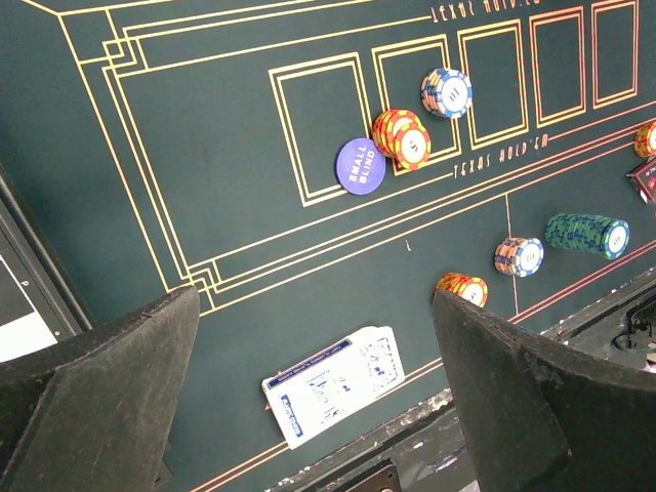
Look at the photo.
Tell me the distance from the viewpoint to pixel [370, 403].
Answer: Its depth is about 407 millimetres.
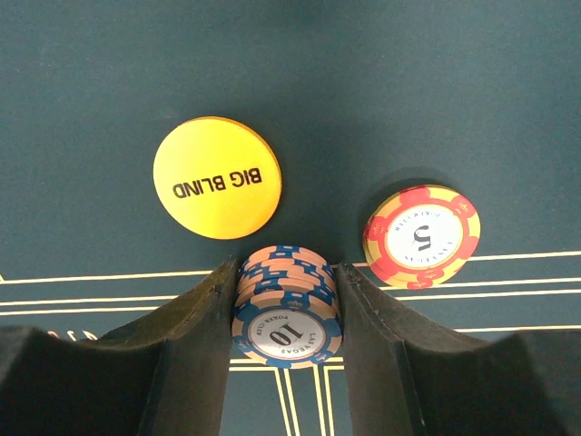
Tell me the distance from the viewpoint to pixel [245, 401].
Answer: Its depth is about 199 millimetres.
